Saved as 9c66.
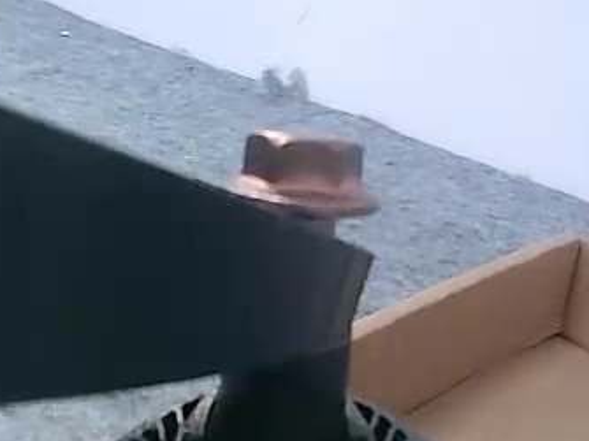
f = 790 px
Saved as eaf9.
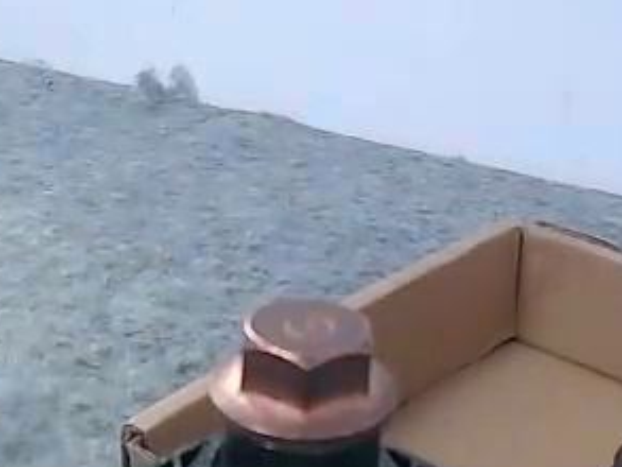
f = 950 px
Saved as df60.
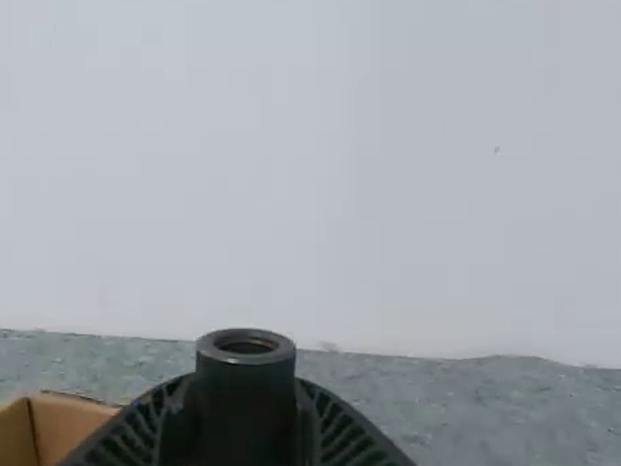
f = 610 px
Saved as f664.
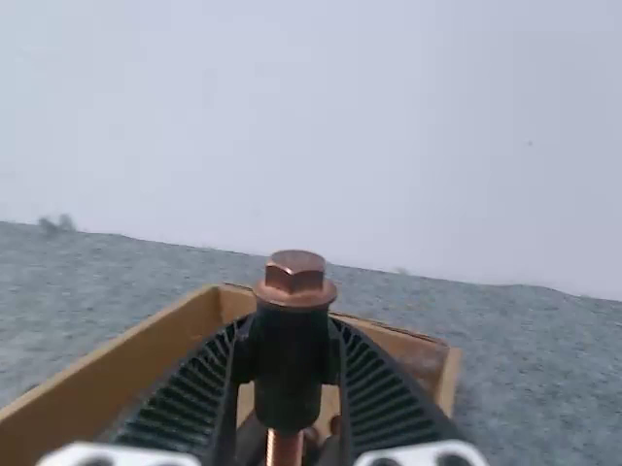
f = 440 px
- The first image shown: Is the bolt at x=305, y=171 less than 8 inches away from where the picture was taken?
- Yes.
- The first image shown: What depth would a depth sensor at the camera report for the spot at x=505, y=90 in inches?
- 17.9 inches.
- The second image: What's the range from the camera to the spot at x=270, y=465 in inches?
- 4.1 inches.
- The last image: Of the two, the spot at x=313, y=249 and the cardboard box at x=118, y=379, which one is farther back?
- The spot at x=313, y=249.
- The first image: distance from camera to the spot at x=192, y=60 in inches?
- 22.9 inches.
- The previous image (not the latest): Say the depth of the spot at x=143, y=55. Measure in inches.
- 14.2 inches.
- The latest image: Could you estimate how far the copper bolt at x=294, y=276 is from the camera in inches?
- 4.0 inches.
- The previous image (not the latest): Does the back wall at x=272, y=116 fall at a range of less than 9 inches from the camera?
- No.
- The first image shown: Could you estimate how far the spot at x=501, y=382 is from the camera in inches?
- 10.3 inches.
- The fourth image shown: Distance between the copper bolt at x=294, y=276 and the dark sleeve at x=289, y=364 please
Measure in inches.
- 0.9 inches.
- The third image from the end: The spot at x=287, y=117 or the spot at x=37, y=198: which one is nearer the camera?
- The spot at x=37, y=198.
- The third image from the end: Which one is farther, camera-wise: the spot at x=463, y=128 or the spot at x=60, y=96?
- The spot at x=60, y=96.
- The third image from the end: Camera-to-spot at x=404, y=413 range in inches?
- 10.4 inches.
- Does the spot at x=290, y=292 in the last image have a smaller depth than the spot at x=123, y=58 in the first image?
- Yes.
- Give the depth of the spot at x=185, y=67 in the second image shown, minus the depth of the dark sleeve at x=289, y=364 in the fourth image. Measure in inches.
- 16.8 inches.
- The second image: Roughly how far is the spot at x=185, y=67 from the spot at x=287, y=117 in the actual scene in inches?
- 2.6 inches.
